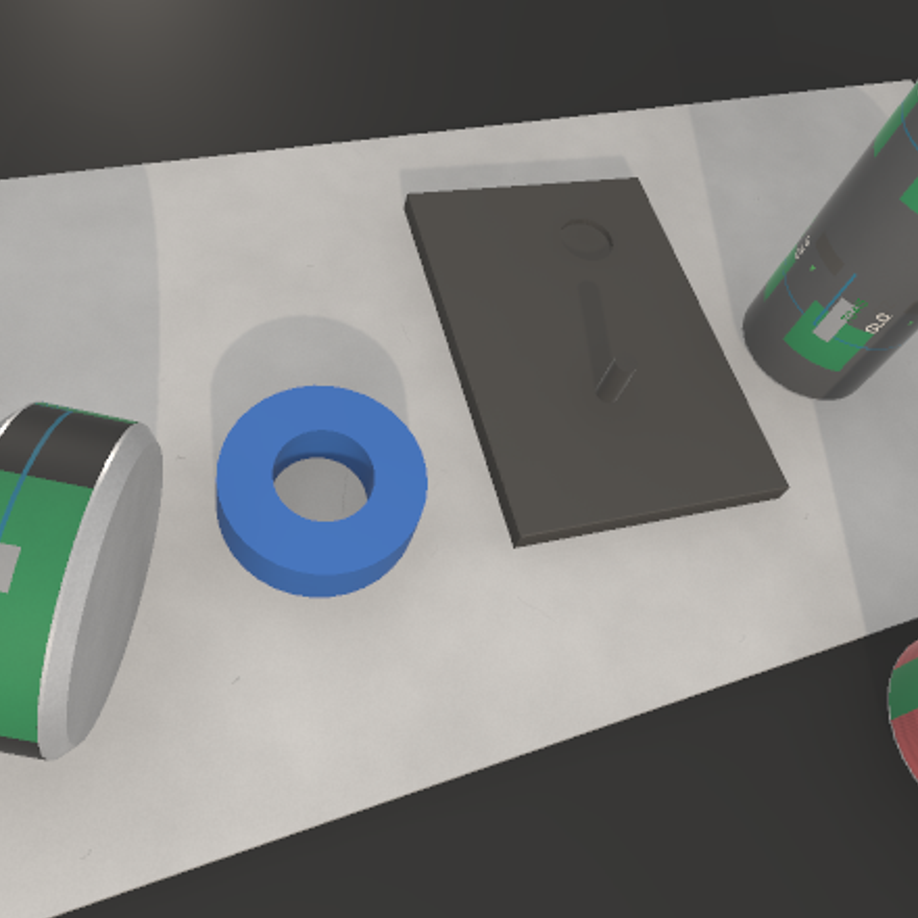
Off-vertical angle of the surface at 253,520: 90°
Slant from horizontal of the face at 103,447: 28°
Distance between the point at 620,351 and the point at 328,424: 12 centimeters
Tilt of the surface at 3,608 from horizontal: 32°
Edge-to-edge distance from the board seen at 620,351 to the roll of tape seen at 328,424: 3 centimeters
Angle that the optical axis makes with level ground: 59°
